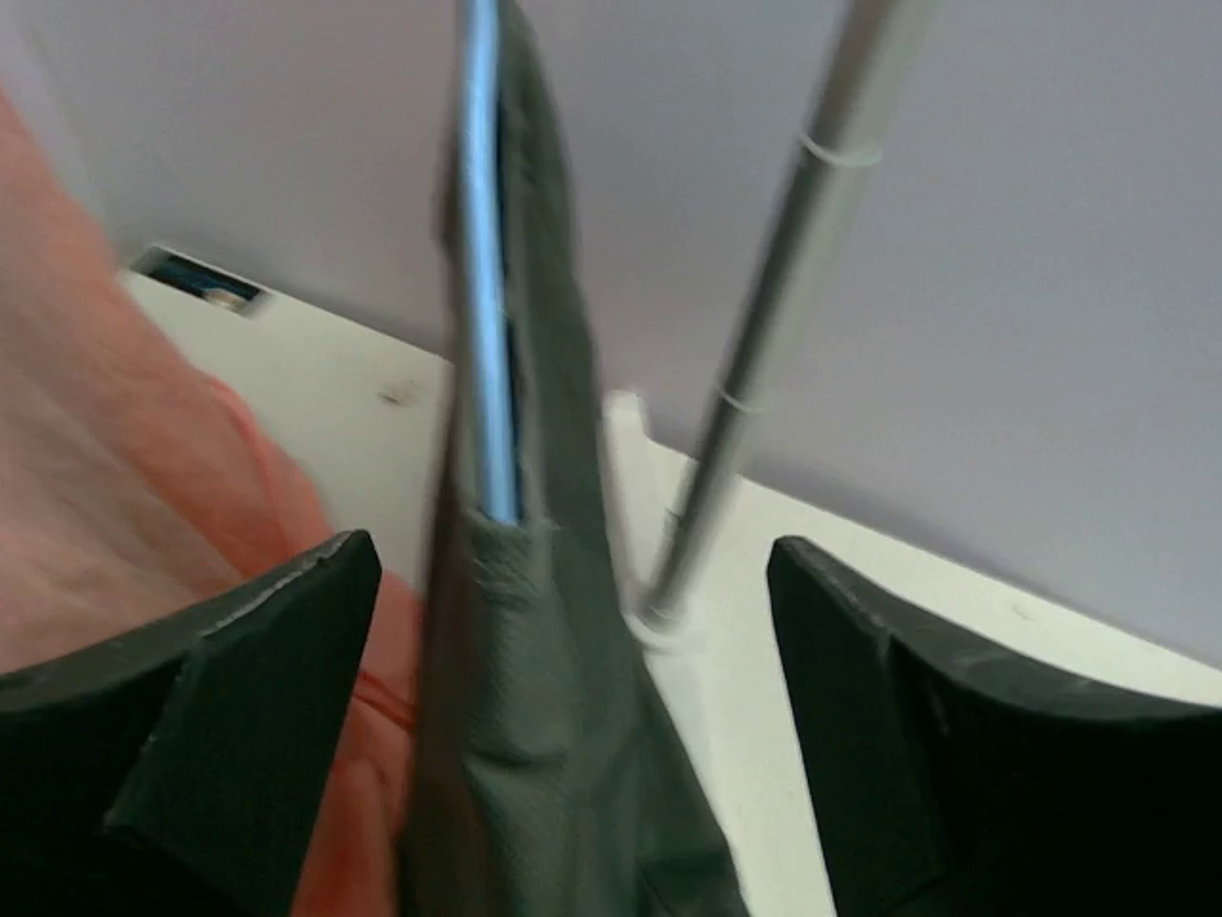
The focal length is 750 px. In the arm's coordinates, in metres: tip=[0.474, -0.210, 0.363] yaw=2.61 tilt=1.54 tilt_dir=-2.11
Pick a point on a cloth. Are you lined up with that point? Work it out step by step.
Cloth: at (149, 497)
Going straight down, the gripper lands at: (476, 861)
Gap right in the picture ≈ -0.155 m
Gap up in the picture ≈ 0.098 m
Picture right, in the arm's axes = (cos(yaw), sin(yaw)) = (cos(2.61), sin(2.61)) = (-0.862, 0.507)
Picture up, in the arm's axes = (-sin(yaw), cos(yaw)) = (-0.507, -0.862)
Move = gap right × picture right + gap up × picture up = -0.155 × (-0.862, 0.507) + 0.098 × (-0.507, -0.862) = (0.084, -0.163) m
Target = tip + move = (0.474, -0.210) + (0.084, -0.163) = (0.558, -0.373) m
Distance to move = √(0.084² + (-0.163)²) = 0.183 m
Lined up (within 0.02 m)? 0.183 ≥ 0.02, so no
